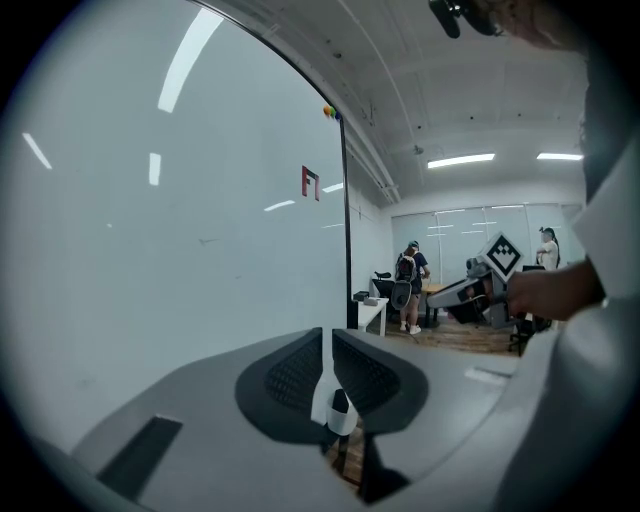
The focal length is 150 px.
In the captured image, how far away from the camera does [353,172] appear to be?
266.9 cm

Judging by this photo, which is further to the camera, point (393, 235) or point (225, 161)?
point (393, 235)

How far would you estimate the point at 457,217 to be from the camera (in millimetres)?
2700

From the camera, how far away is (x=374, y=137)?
216.5cm

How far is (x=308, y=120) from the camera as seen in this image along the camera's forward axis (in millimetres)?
257

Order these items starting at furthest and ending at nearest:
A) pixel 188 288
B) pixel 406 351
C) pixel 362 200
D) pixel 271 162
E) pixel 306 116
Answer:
pixel 362 200
pixel 306 116
pixel 271 162
pixel 188 288
pixel 406 351

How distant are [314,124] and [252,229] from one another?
0.29m

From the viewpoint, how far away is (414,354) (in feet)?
0.20

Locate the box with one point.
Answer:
[337, 421]

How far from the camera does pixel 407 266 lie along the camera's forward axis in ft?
7.43

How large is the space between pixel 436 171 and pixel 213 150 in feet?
14.24

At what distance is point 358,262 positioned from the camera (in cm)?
257.4

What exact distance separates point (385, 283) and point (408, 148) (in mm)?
2749

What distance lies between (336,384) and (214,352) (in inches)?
13.03

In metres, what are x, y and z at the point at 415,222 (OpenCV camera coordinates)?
(2.273, -0.817, 3.293)

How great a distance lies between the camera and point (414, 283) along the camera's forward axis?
2.23 m

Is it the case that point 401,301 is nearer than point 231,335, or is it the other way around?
point 231,335

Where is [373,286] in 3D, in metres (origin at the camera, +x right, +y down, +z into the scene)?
(1.097, 0.654, 3.094)

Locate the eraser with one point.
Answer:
(340,401)
